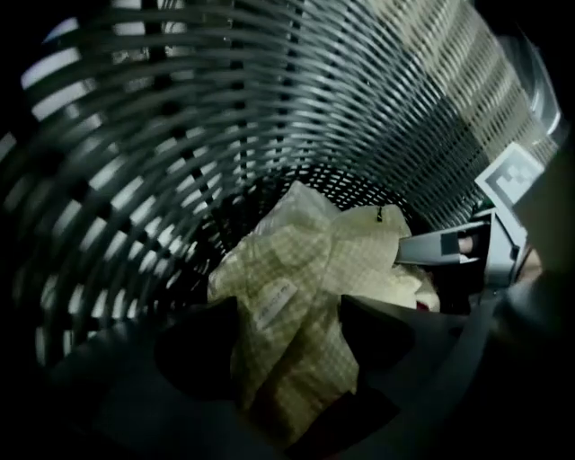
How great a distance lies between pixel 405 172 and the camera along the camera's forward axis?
5.50 inches

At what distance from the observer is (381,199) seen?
0.593ft

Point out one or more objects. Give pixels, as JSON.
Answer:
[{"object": "checked cloth", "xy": [296, 287]}]

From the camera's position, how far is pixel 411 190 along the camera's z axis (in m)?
0.154

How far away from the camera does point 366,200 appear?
0.621 feet

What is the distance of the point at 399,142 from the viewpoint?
113mm
